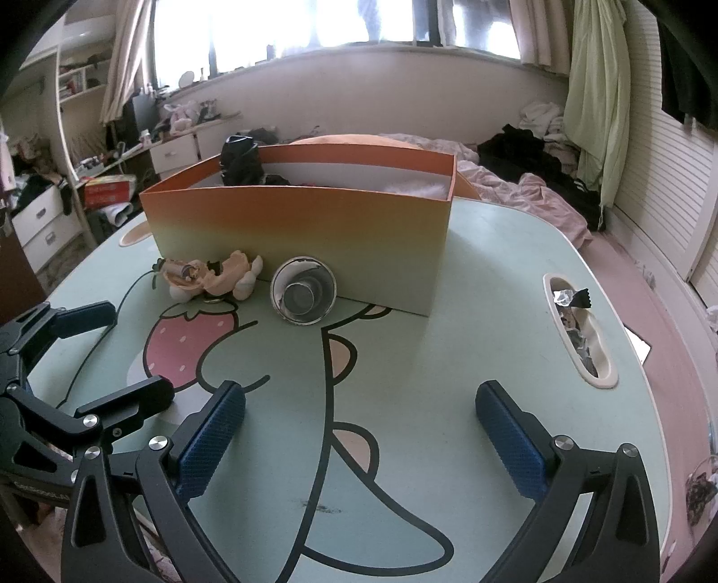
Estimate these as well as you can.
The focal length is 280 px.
From the viewpoint of this photo, the point at (x=275, y=90) is 1153 mm away.
For the point at (x=330, y=512) versus the point at (x=581, y=275), closer to the camera is the point at (x=330, y=512).
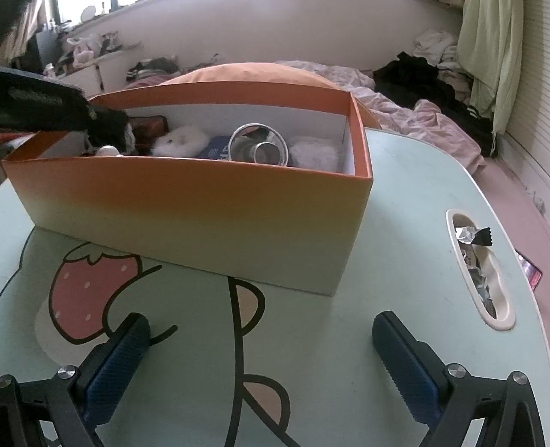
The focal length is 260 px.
From the viewpoint of this photo, the point at (x=259, y=82) is 184 mm away.
For the point at (x=64, y=352) versus the point at (x=370, y=48), closer to the camera is the point at (x=64, y=352).
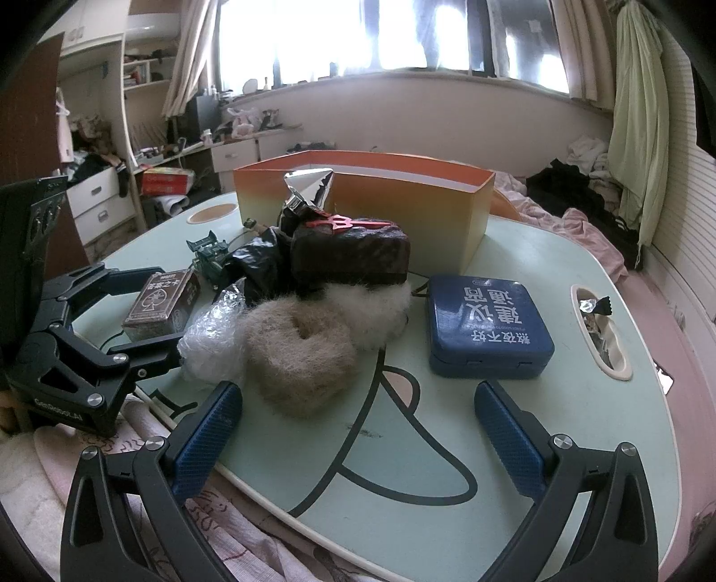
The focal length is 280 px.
From the viewpoint of this photo, the point at (x=145, y=399) is 109 mm away.
For the point at (x=231, y=366) versus the point at (x=454, y=130), closer to the camera is the point at (x=231, y=366).
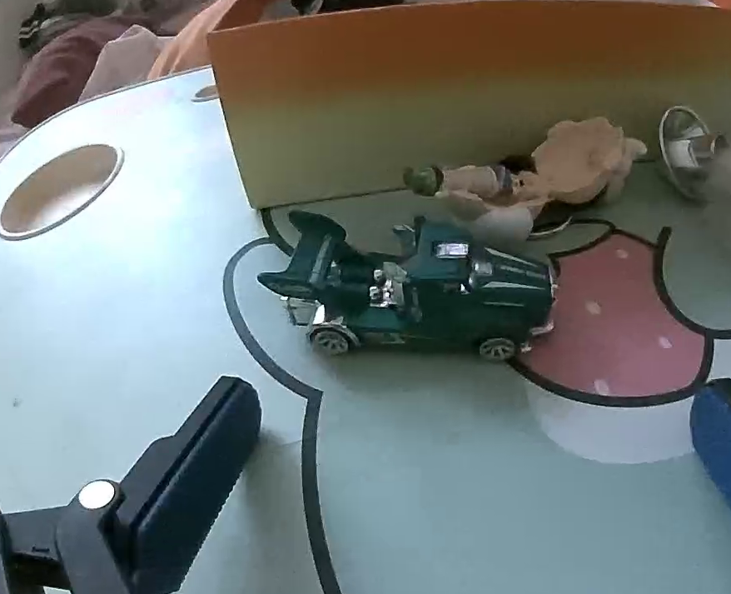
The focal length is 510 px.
From the viewpoint of this photo, the point at (x=84, y=389) is 139 mm away.
For the point at (x=604, y=77) versus the point at (x=332, y=9), closer to the camera is the point at (x=604, y=77).
